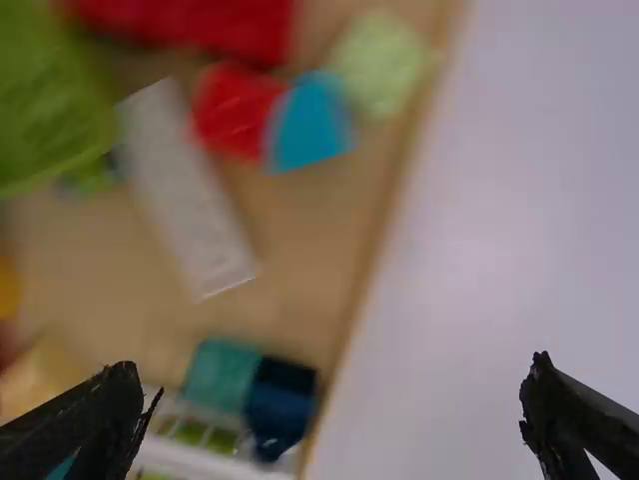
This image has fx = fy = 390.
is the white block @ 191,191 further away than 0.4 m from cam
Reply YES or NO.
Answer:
NO
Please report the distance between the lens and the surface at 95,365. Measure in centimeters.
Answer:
21.9 cm
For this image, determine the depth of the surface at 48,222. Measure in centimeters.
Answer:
20.1 cm
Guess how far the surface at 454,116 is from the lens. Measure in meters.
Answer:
0.178 m
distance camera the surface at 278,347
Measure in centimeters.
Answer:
20.8 cm
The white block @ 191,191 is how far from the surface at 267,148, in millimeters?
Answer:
45 mm
